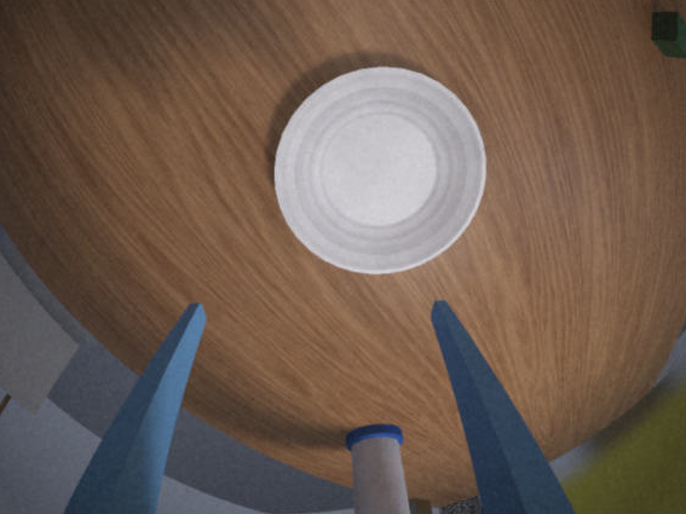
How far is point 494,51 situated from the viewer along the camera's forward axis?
0.163 metres

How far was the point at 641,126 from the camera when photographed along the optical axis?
186 millimetres

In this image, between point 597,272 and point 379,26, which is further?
point 597,272

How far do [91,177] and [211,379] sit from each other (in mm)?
271

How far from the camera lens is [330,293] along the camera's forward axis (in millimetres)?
265

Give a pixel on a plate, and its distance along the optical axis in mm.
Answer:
(380, 171), 206 mm

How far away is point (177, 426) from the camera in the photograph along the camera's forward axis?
1861 mm

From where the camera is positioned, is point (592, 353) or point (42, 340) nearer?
point (592, 353)

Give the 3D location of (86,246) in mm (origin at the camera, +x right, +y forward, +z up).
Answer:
(-264, 229, 5)

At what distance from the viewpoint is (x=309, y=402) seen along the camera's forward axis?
360mm

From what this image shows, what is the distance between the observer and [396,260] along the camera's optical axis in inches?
8.97

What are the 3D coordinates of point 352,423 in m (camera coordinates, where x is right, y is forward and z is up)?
(0.016, 0.398, -0.248)

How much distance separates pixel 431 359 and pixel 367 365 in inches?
2.95

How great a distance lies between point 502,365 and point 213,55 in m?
0.461

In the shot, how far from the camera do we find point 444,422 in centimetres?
42.1

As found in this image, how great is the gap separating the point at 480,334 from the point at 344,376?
16.4 centimetres

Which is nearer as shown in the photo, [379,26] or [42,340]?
[379,26]

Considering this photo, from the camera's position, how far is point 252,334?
11.41 inches
